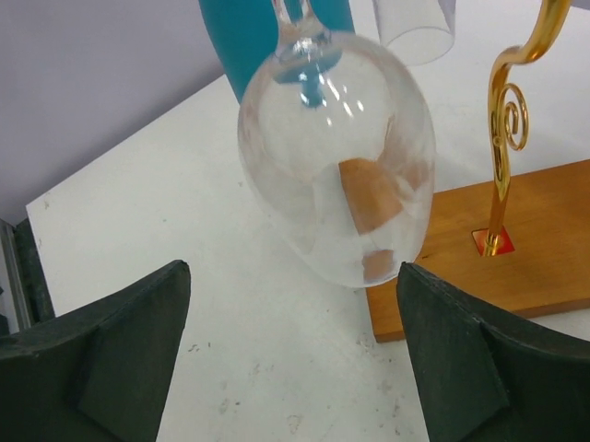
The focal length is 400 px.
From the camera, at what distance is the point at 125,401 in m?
0.095

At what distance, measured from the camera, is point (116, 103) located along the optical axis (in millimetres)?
574

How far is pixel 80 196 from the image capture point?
21.28 inches

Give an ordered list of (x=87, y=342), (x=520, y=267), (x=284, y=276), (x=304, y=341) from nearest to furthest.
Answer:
(x=87, y=342)
(x=520, y=267)
(x=304, y=341)
(x=284, y=276)

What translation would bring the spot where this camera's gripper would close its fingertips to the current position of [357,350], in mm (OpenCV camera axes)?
(50, 84, 164)

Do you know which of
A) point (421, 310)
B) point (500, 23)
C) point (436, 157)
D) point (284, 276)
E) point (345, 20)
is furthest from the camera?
point (500, 23)

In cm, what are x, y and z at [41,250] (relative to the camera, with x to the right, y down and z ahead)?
(-31.5, 3.6, 49.7)

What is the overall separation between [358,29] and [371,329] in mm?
466

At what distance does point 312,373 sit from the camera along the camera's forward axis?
0.313 meters

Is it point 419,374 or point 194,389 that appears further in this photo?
point 194,389

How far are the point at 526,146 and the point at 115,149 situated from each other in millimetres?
529

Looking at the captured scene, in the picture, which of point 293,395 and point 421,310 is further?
point 293,395

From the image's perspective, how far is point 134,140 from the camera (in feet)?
1.920

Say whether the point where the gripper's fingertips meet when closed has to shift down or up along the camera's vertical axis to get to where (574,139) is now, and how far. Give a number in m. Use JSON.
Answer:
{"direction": "up", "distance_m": 0.096}

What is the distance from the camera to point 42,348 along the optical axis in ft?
0.224

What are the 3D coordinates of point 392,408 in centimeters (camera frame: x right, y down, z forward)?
(6.9, 13.3, 28.2)

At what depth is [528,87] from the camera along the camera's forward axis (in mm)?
428

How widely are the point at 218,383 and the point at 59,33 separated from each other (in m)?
0.456

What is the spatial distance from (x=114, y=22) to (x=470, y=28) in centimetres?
46.5

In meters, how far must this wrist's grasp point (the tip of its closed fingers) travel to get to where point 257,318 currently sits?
0.220

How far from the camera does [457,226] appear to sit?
33.1cm

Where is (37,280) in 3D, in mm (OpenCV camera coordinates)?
(-307, 71, 477)

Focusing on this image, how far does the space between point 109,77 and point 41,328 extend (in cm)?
55.0

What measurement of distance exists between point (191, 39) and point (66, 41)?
0.164 m

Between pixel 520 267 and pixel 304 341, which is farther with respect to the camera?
pixel 304 341

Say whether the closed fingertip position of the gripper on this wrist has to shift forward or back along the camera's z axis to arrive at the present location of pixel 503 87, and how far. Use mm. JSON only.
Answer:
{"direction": "forward", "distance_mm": 78}

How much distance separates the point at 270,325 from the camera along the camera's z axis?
348 millimetres
